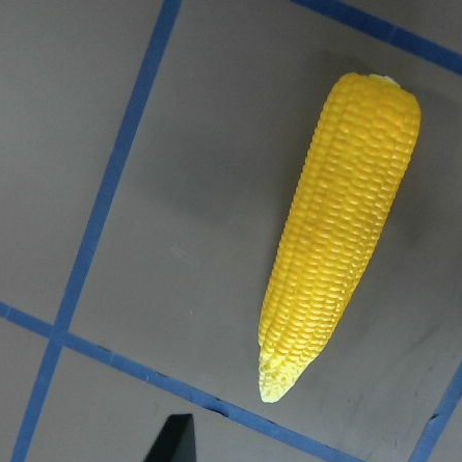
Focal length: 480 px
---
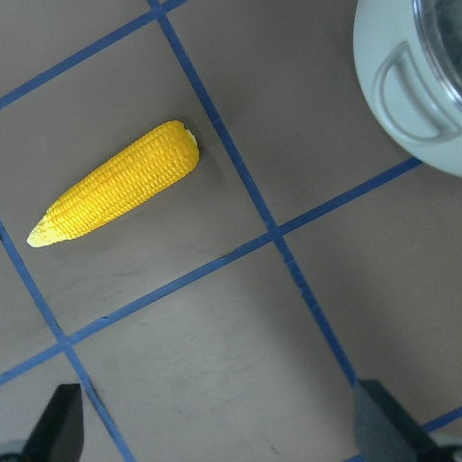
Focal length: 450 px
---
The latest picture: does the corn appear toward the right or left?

left

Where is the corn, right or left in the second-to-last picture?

right

